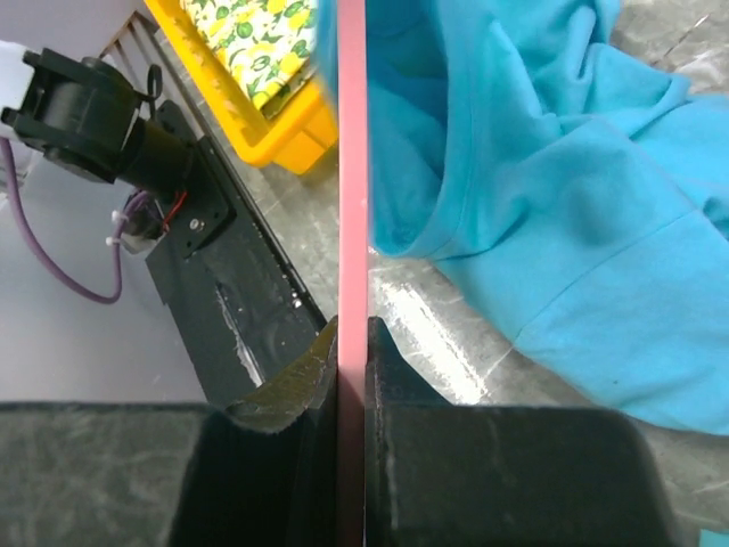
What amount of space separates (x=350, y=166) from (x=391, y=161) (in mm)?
149

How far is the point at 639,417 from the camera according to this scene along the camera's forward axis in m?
0.211

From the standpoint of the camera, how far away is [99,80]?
34.5 cm

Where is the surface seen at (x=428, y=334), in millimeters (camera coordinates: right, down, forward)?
(38, 43, 303)

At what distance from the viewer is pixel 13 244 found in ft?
2.011

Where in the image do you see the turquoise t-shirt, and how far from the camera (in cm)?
(547, 184), 21.4 cm

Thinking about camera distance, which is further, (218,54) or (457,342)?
(218,54)

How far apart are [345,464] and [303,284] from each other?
0.274m

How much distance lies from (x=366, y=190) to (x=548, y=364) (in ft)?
0.505

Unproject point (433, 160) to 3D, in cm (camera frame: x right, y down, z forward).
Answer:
(3.5, -6.5, 26.0)

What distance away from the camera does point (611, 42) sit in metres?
0.291

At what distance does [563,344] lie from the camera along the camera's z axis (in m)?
0.204

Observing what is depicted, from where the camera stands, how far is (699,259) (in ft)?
0.547

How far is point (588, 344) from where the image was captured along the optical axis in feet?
0.661

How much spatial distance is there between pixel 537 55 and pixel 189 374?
1.180 feet

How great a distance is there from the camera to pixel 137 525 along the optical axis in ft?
0.095

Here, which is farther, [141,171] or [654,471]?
[141,171]

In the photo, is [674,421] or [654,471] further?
[674,421]
